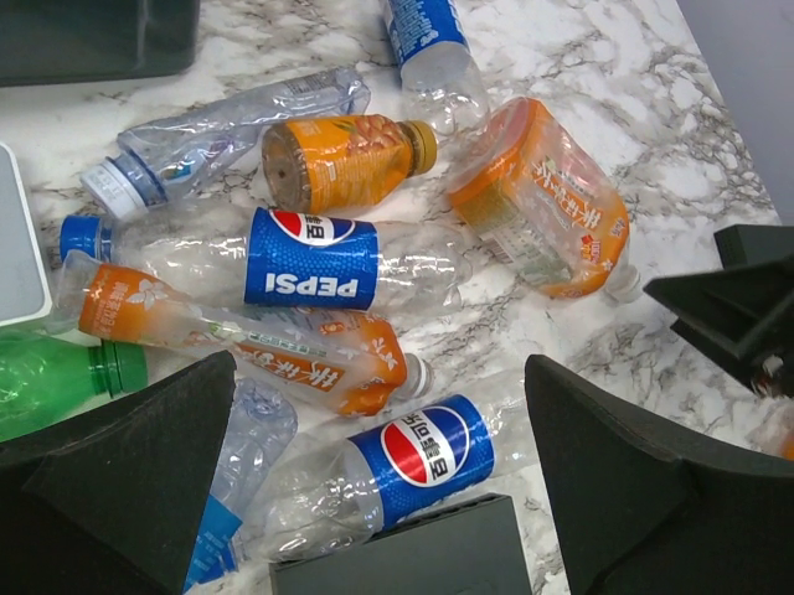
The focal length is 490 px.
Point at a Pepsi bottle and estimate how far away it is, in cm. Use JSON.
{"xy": [345, 490], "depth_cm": 25.5}
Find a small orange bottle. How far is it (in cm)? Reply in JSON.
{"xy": [326, 164], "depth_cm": 29.3}
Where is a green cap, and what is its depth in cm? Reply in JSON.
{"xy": [125, 358], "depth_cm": 24.8}
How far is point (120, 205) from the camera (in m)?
0.264
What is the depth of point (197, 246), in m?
0.264
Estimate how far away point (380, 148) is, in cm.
31.2
